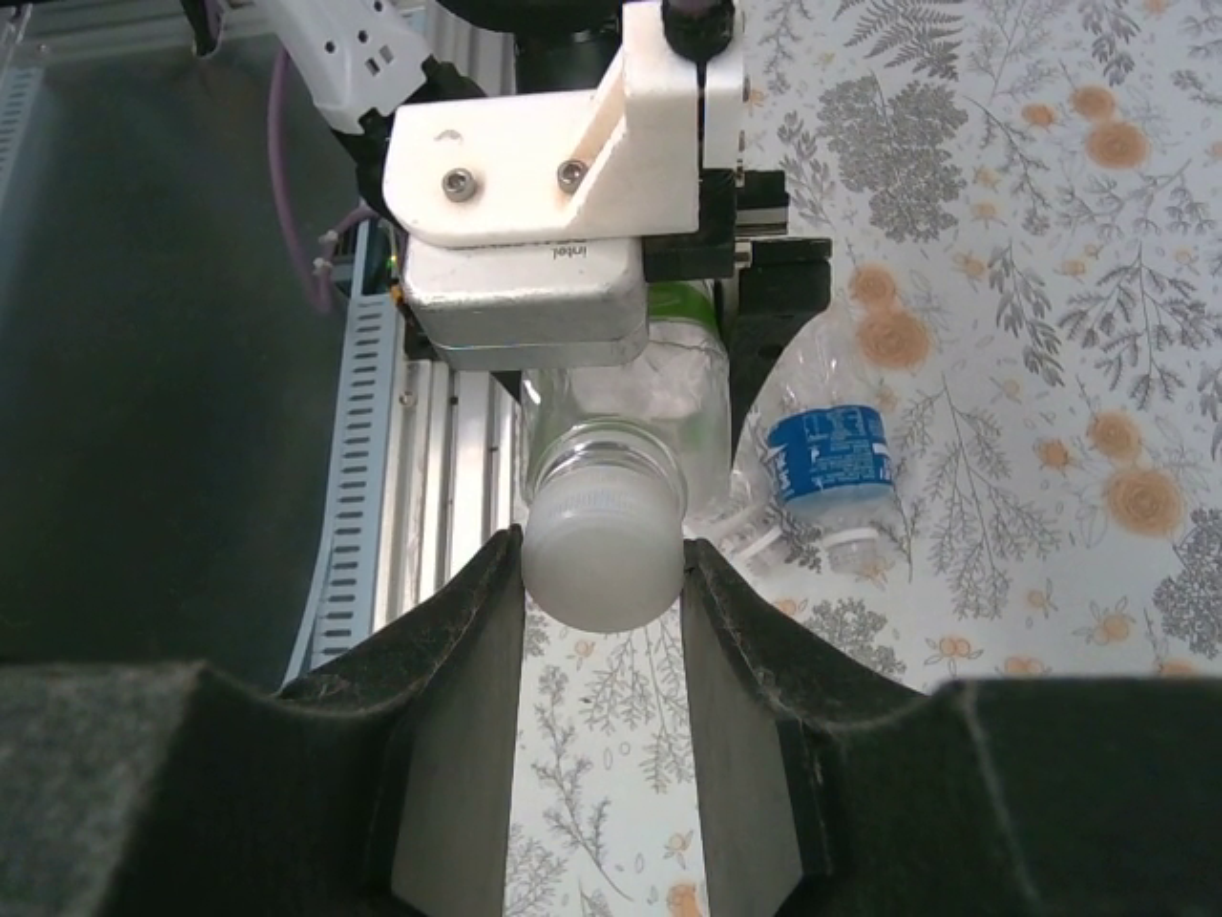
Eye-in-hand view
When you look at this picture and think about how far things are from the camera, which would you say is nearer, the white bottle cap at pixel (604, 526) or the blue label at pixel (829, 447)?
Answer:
That would be the white bottle cap.
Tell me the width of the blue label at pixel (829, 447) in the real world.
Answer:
Around 44 mm across.
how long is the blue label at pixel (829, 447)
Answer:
That's around 65 mm.
